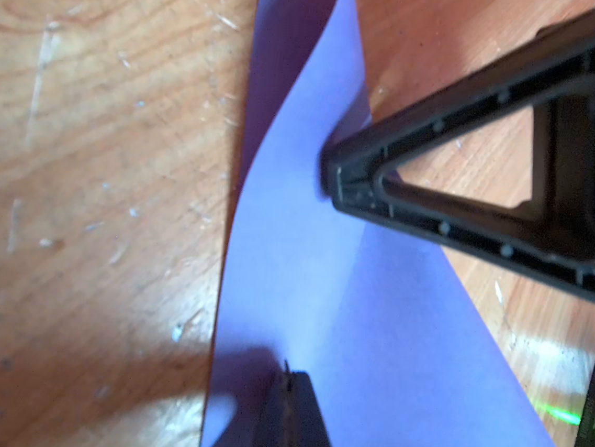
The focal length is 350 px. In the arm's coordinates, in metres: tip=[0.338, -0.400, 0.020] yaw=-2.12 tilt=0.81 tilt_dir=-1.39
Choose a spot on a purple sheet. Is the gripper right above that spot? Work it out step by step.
Purple sheet: pixel (324, 310)
Going straight down, the gripper lands at: (282, 388)
Offset right in the picture ≈ 0.015 m
Offset up in the picture ≈ 0.017 m
Picture right, in the arm's axes = (cos(yaw), sin(yaw)) = (cos(-2.12), sin(-2.12)) = (-0.522, -0.853)
Picture up, in the arm's axes = (-sin(yaw), cos(yaw)) = (0.853, -0.522)
Move = offset right × picture right + offset up × picture up = 0.015 × (-0.522, -0.853) + 0.017 × (0.853, -0.522) = (0.007, -0.022) m
Goal = tip + move = (0.338, -0.400) + (0.007, -0.022) = (0.345, -0.422) m
Length of the move = √(0.007² + (-0.022)²) = 0.023 m
Lined up (within 0.02 m)? 0.023 ≥ 0.02, so no
